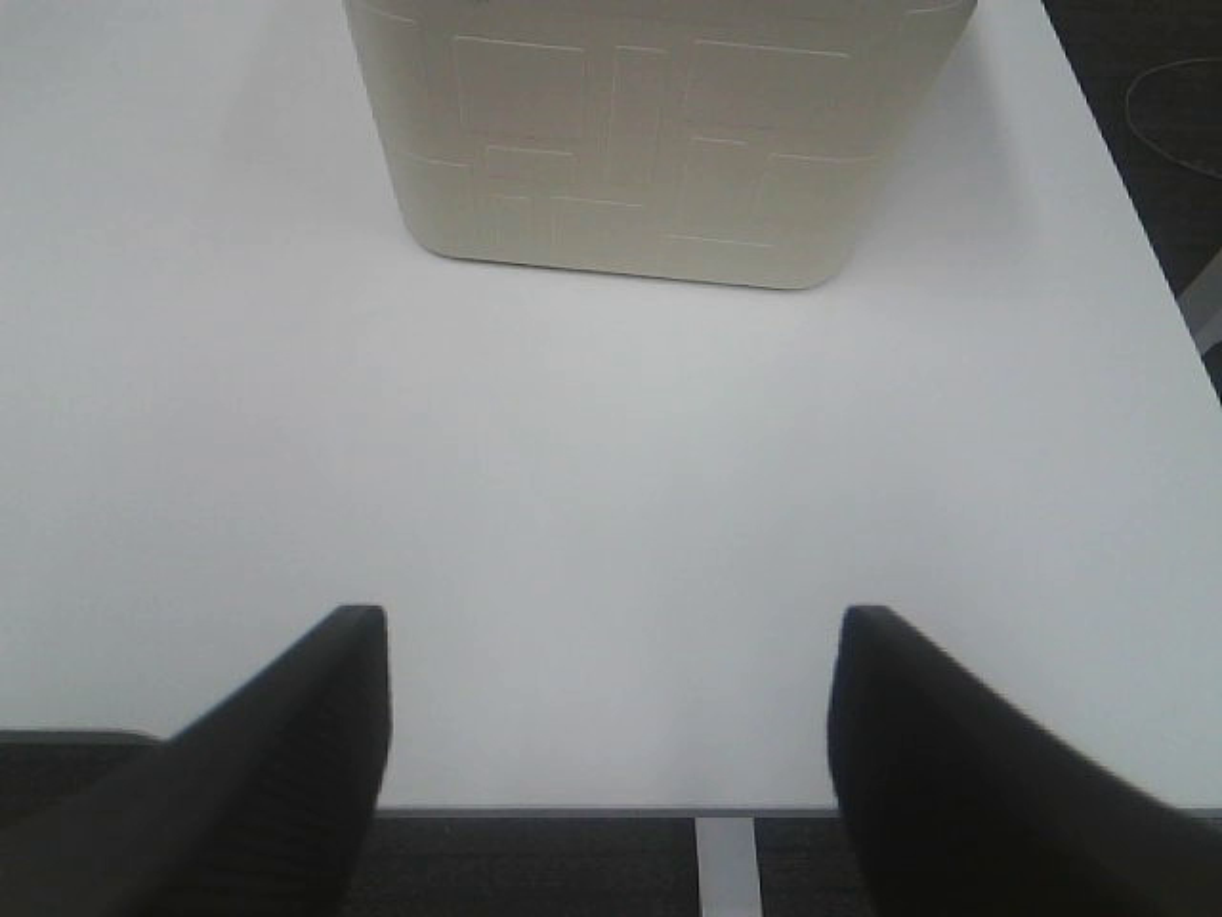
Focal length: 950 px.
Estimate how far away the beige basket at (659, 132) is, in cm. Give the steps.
Actual size ≈ 20.4 cm
Opposite edges: (382, 145), (894, 145)
Apparent size = 894 - 382 = 512 px
Distance = focal length · actual size / apparent size = 950 · 20.4 / 512 = 37.9 cm
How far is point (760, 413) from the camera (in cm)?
42.4
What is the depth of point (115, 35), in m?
0.539
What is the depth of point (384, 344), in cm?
43.3
